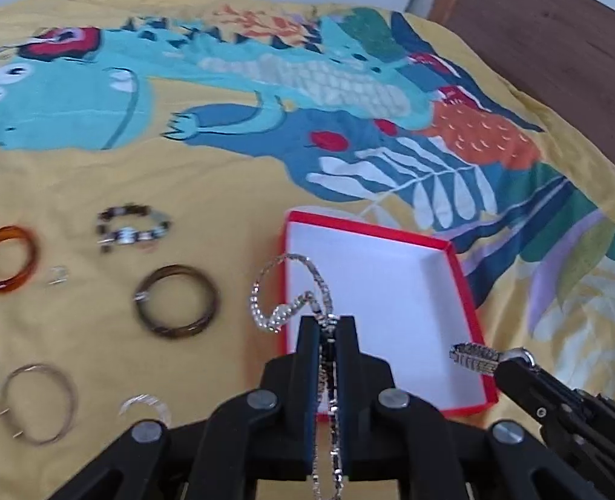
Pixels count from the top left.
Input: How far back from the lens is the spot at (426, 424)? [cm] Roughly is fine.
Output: ~7 centimetres.
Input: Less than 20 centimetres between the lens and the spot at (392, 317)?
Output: No.
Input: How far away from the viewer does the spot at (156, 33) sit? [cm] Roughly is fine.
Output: ~65 centimetres.
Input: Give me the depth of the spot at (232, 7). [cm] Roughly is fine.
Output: ~94 centimetres.
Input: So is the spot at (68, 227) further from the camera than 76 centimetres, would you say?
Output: No.
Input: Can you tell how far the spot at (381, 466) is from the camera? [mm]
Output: ~66 millimetres.
